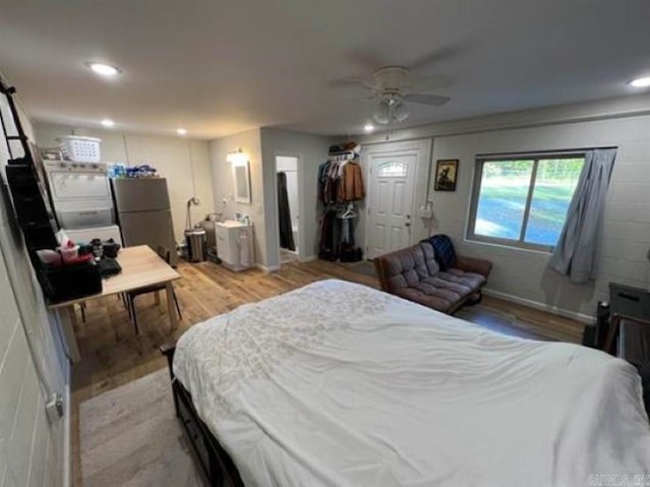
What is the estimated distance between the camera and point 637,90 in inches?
97.7

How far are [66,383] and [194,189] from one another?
14.2 feet

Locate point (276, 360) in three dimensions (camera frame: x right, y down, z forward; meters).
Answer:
(-0.25, 0.59, 1.41)

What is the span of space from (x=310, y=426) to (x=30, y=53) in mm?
2724

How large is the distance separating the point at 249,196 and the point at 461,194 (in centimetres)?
332

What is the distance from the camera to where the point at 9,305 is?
1.09 meters

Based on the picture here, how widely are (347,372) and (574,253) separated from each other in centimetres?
319

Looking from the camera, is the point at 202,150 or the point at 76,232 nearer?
the point at 76,232

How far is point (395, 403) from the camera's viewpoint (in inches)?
44.3

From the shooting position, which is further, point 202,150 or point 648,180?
point 202,150

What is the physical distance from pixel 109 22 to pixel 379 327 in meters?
2.21

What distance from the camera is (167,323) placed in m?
3.05

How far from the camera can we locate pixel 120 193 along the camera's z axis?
428 centimetres

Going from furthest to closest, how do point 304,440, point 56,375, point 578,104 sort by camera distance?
point 578,104 > point 56,375 > point 304,440

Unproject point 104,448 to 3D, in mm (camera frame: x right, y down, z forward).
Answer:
(-1304, 1214, 1646)

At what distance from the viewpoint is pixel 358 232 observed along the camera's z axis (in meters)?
5.50

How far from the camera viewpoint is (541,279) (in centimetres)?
339

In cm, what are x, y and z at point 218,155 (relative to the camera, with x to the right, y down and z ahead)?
(-213, -176, 555)

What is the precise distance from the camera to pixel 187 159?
557 cm

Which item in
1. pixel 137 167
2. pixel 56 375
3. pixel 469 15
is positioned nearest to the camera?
pixel 469 15

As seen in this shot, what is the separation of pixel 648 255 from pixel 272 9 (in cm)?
383

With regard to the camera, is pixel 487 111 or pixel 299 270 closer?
pixel 487 111

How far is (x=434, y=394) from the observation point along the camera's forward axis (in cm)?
116
